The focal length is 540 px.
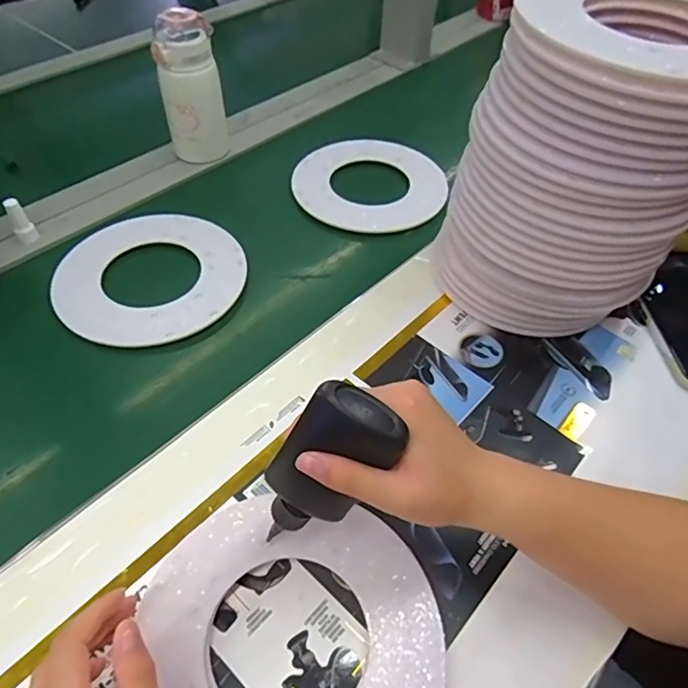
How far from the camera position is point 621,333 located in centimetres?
54.3

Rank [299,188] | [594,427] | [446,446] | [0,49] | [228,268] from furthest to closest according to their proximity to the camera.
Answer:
[0,49] → [299,188] → [228,268] → [594,427] → [446,446]

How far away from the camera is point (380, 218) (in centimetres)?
63.8

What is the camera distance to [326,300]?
58.5 cm

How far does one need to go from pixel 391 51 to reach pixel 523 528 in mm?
864

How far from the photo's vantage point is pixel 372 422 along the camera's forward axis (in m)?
0.28

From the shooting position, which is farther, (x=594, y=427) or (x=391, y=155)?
(x=391, y=155)

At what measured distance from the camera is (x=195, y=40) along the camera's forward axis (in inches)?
24.60

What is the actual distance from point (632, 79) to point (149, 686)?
0.43m

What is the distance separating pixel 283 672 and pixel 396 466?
0.553 ft

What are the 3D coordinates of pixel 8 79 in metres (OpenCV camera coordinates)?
(-0.459, -0.362, 0.743)

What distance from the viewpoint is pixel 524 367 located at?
20.14 inches

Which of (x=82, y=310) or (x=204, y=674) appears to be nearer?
(x=204, y=674)

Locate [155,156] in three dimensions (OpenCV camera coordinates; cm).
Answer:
(-24.8, -24.7, 71.7)

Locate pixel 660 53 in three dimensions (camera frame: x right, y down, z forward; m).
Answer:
(0.203, -0.186, 0.348)

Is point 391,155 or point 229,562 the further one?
point 391,155

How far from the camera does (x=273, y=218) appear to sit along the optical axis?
25.29 inches

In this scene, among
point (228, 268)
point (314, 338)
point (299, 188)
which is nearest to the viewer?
point (314, 338)

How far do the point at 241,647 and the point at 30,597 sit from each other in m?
0.15

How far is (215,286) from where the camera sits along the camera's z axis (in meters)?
0.56

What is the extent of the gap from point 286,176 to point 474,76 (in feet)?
1.02

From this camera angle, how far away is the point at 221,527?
0.39m

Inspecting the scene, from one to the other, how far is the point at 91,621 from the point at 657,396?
0.48 m
